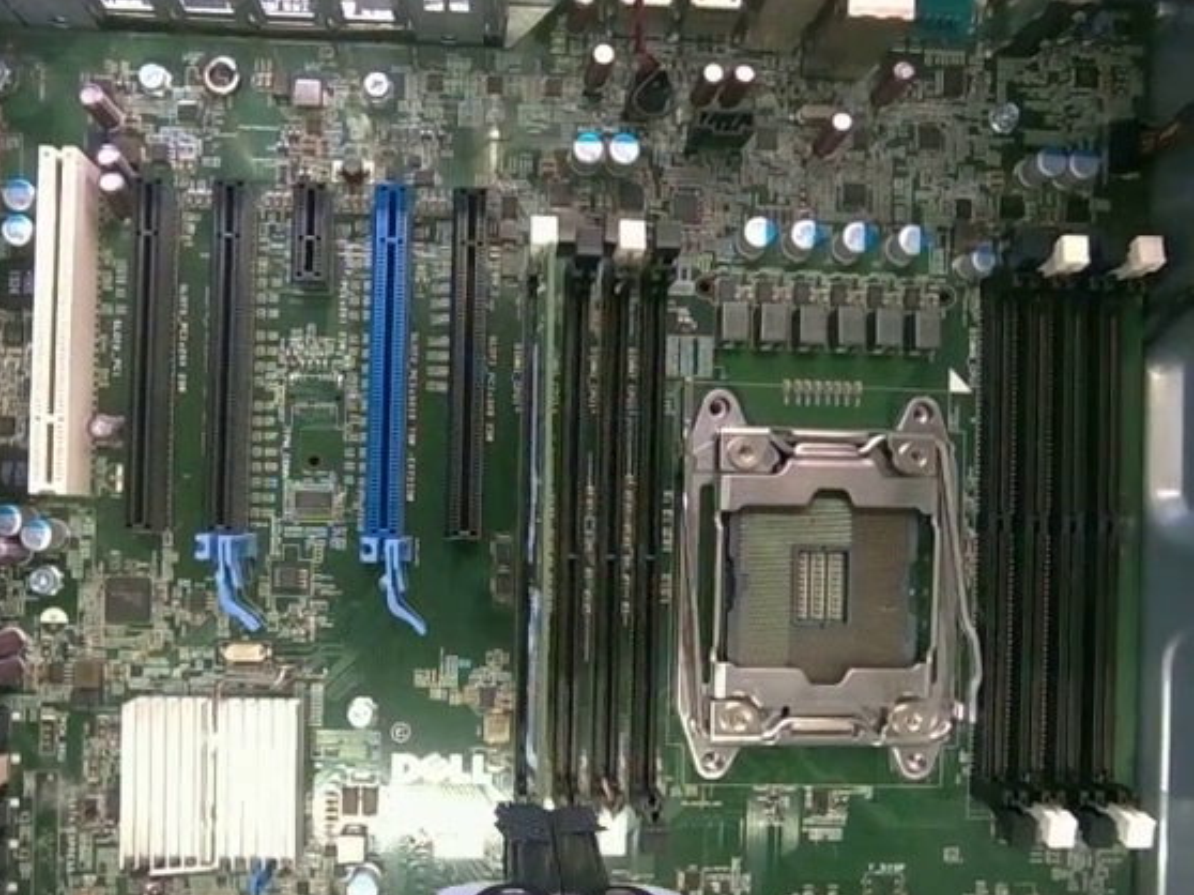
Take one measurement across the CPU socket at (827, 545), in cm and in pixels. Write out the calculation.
Actual size ≈ 8.3 cm
Endpoints: (827, 431), (827, 744)
Apparent size = 744 - 431 = 313 px
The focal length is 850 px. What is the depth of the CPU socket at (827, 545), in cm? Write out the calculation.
Distance from the camera = focal length · actual size / apparent size = 850 · 8.3 / 313 = 22.5 cm
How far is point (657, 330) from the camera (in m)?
0.223
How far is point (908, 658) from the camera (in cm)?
22.7
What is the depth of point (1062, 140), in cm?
23.3
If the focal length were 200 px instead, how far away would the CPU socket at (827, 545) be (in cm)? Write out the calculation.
Distance from the camera = focal length · actual size / apparent size = 200 · 8.3 / 313 = 5.3 cm
